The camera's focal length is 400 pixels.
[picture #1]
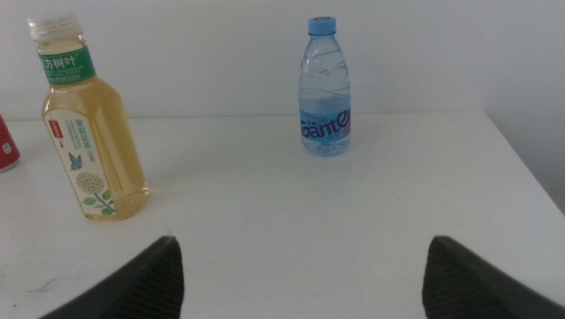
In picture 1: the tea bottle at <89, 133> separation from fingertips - 316 mm
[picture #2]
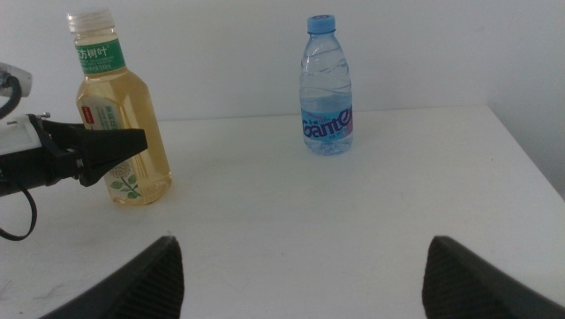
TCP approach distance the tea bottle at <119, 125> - 285 mm
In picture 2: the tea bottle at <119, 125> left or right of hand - Left
